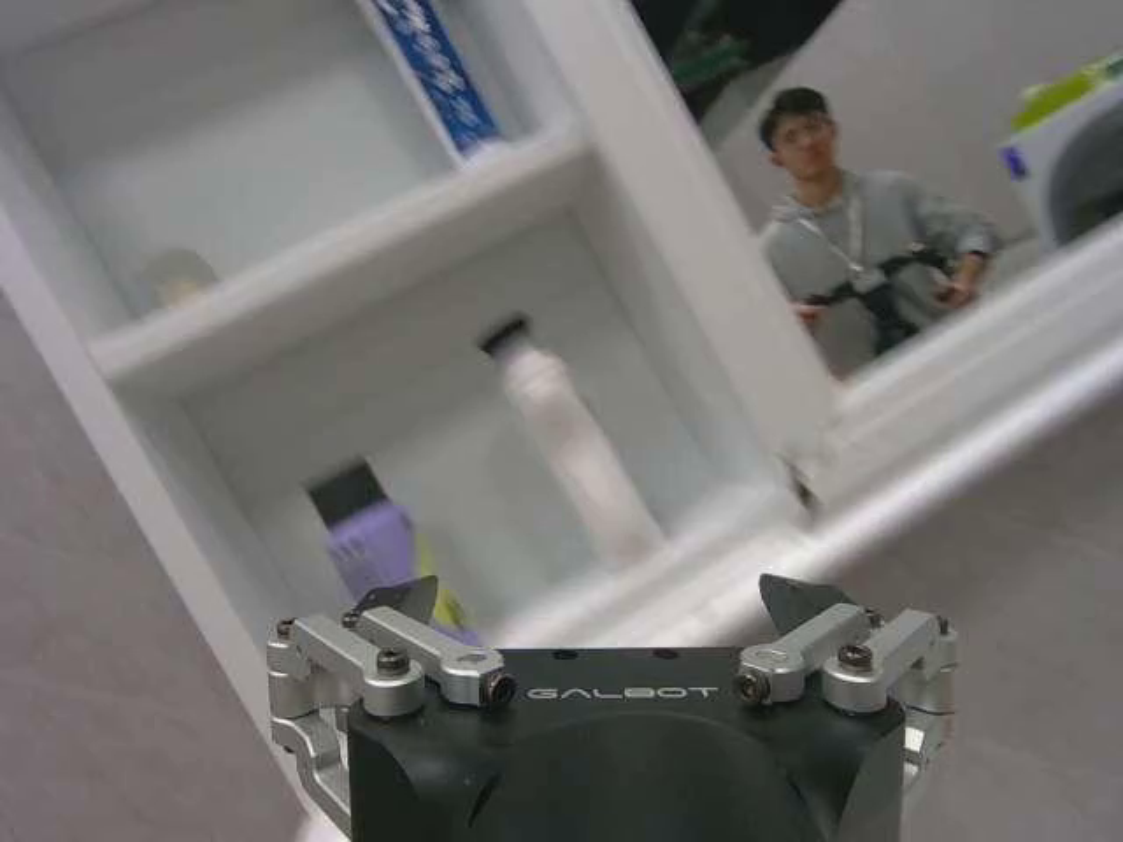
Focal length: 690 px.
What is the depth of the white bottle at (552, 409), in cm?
36.5
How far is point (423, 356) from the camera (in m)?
0.439
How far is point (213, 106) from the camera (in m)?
0.424
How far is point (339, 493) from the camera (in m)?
0.353
